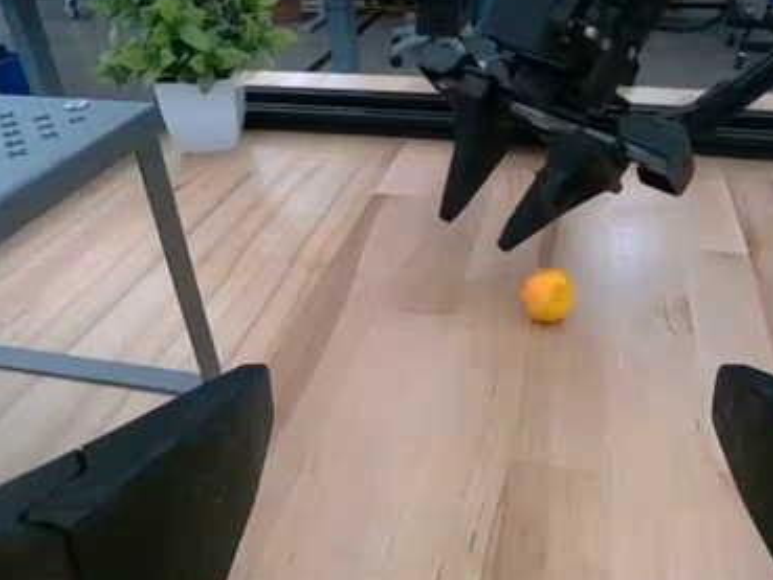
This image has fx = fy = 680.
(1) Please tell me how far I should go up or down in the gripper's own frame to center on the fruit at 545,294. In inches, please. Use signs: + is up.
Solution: -3
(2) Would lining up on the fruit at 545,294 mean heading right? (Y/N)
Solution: Y
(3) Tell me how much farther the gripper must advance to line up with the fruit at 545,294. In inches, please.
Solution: 11
